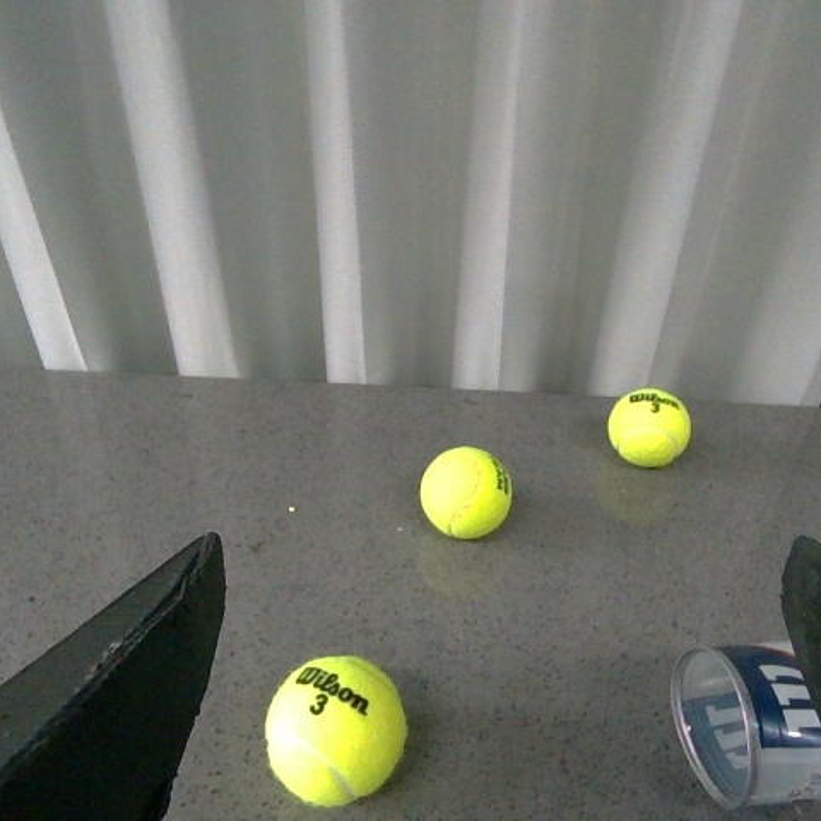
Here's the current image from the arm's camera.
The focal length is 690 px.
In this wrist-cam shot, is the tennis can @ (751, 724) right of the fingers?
Yes

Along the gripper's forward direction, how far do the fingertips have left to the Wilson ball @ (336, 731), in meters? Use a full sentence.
The remaining forward travel before the fingers are even with the Wilson ball @ (336, 731) is 0.120 m.

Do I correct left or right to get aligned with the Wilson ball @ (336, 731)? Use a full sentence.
In this image, the Wilson ball @ (336, 731) sits on the gripper's left.

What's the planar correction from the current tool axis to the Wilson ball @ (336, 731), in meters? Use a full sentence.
In the gripper frame, pointing the fingers straight at the Wilson ball @ (336, 731) calls for a shift of 0.054 m left and 0.208 m down.

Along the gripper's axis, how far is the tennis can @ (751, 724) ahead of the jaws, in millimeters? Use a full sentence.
Ignoring sideways offset, the tennis can @ (751, 724) is ahead of the fingertips along the tool axis by 114 mm.

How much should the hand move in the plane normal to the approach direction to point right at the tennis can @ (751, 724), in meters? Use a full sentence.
The in-plane displacement from the gripper axis to the tennis can @ (751, 724) amounts to 0.131 m right and 0.197 m down.

